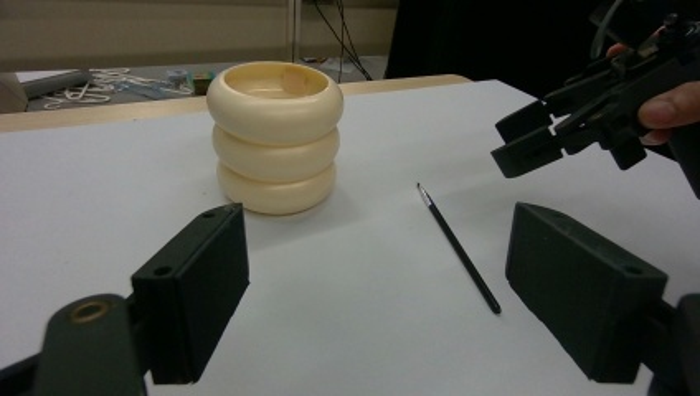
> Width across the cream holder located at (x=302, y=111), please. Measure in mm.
It's about 97 millimeters across.
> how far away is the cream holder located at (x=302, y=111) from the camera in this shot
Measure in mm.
248 millimeters.
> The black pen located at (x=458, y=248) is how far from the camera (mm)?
289 millimeters from the camera.
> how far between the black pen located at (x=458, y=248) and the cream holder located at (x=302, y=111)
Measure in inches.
Estimated: 6.4 inches.
